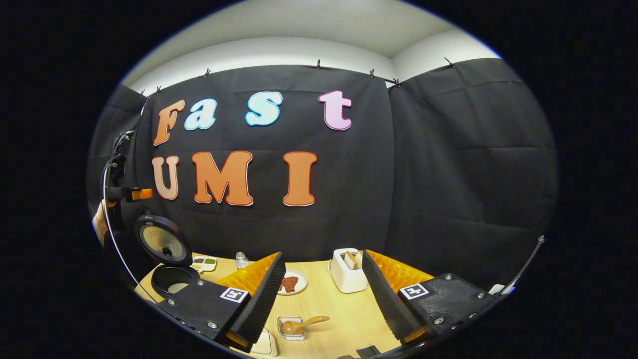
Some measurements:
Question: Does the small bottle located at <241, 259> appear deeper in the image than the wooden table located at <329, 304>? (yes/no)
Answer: Yes

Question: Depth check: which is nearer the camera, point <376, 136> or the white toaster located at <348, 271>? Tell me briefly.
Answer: It looks like the white toaster located at <348, 271> is nearer.

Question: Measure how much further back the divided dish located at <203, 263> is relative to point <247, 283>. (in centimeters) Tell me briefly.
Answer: Looks like 52.2 cm.

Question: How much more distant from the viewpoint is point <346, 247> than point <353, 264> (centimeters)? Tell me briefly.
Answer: Roughly 38.2 cm farther from the camera.

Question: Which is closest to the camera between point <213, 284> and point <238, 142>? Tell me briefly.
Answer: The closer one is point <213, 284>.

